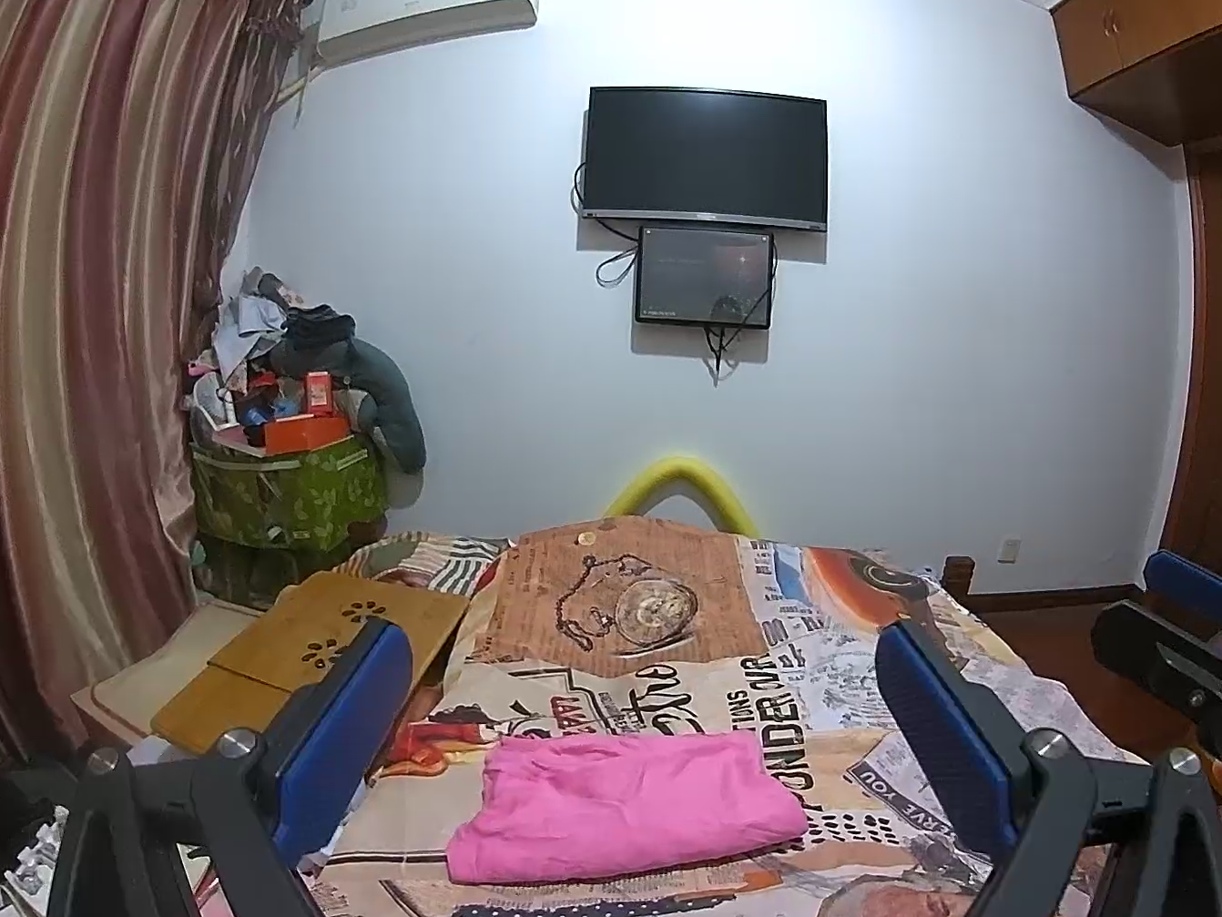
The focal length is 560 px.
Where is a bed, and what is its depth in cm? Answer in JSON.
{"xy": [833, 690], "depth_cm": 57.8}
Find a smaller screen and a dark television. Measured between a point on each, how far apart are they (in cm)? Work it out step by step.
Smaller screen: pixel (703, 278), depth ≈ 152.9 cm
Dark television: pixel (706, 153), depth ≈ 144.0 cm
Offset in the image plane ≈ 37.2 cm
Depth offset = 152.9 - 144.0 = 8.9 cm
Straight-line distance = √(offset in the image plane² + depth offset²) = √(37.2² + 8.9²) = 38.2 cm
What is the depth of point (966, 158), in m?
1.436
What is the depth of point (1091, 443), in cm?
163.8
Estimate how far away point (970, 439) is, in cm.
166.9
